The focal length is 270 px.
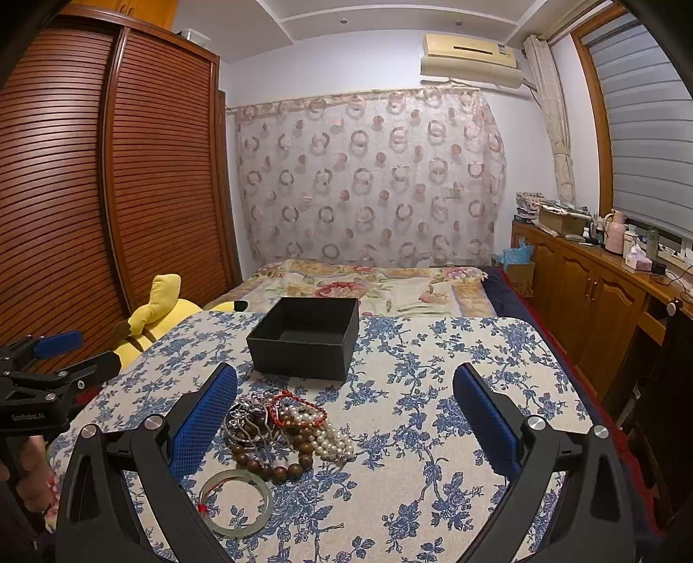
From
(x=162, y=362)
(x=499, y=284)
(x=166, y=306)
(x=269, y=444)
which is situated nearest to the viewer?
(x=269, y=444)

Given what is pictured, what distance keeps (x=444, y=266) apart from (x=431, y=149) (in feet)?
3.242

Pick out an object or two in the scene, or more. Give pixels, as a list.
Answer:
- slatted wardrobe (108, 195)

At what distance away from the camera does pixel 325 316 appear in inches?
16.69

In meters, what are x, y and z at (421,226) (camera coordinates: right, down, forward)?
(0.624, -0.543, 2.082)

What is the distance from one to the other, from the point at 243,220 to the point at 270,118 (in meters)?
0.980

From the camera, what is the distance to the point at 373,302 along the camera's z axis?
116.5 centimetres

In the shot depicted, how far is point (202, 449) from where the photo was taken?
2.85 inches

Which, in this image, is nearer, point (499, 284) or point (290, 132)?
point (499, 284)

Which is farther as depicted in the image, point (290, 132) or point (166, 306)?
point (290, 132)

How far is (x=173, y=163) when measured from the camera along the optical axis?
91.4 centimetres

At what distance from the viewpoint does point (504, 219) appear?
1936 mm

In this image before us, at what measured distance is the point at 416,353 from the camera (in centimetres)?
36.1

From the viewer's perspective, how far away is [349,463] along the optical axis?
21.2 cm

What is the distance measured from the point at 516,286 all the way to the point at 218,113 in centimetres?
221.2

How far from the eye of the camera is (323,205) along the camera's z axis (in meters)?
2.146

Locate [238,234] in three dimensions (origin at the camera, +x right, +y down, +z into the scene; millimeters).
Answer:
(-977, -535, 2288)

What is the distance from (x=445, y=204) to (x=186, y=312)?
6.450 ft
